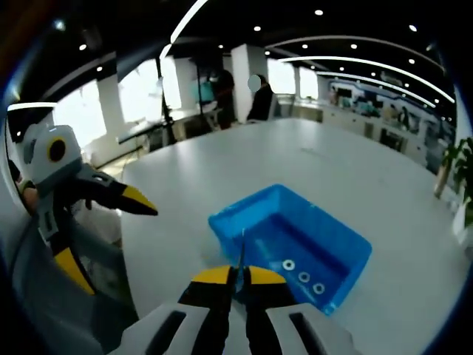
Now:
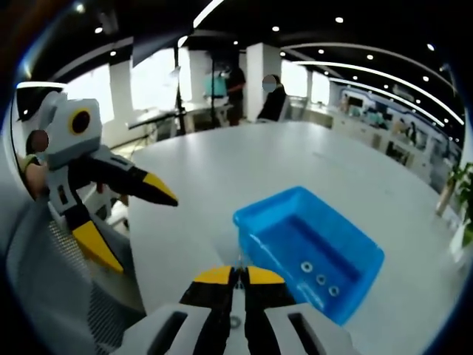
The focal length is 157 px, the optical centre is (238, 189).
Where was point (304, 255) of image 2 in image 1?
[286, 253]
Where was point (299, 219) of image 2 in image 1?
[282, 217]
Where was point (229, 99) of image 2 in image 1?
[218, 103]
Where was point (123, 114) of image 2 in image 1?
[115, 128]
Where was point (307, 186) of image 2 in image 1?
[291, 183]
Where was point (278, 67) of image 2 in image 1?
[264, 67]
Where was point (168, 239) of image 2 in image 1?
[157, 247]
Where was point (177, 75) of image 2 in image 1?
[161, 85]
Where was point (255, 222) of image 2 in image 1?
[233, 224]
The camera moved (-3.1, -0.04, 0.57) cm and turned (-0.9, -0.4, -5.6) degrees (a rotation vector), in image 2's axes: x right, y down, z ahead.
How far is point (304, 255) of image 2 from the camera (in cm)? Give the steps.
In image 1: (286, 253)
Lens distortion: too large to triangulate
Depth: about 18.5 cm
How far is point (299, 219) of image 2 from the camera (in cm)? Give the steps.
In image 1: (282, 217)
Lens distortion: too large to triangulate
Depth: about 23.4 cm
